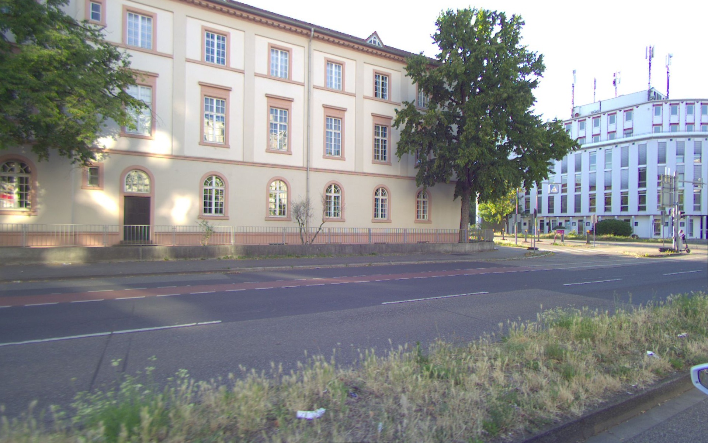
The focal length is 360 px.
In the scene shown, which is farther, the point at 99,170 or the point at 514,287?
the point at 99,170

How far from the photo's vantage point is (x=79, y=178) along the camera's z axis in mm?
16726

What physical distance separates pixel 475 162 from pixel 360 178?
7209mm

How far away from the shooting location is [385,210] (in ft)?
81.8

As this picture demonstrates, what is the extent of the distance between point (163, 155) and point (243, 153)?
3983 mm

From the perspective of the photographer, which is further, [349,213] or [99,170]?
[349,213]

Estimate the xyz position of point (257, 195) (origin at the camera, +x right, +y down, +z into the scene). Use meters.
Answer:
(-5.65, -1.54, 20.61)

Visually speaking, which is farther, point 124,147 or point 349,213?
point 349,213

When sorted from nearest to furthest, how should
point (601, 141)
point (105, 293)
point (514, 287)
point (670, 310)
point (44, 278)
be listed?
point (670, 310), point (105, 293), point (514, 287), point (44, 278), point (601, 141)

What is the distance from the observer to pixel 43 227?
1582 centimetres

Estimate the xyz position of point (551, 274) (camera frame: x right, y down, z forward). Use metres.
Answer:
(6.25, 1.56, 11.63)

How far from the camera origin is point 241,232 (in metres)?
20.2

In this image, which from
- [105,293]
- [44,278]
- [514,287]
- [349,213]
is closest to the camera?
[105,293]

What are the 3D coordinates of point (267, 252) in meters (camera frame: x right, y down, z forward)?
(-4.10, 1.27, 16.73)

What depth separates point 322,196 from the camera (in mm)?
22534

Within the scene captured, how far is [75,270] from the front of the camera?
11210 millimetres

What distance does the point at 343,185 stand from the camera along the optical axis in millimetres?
23200

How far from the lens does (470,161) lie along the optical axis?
71.0 ft

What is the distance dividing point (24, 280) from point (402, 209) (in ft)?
65.5

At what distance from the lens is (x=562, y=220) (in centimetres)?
6979

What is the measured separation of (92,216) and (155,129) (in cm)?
496

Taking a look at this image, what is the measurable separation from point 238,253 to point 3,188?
10079 mm

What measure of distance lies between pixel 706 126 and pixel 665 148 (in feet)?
26.6
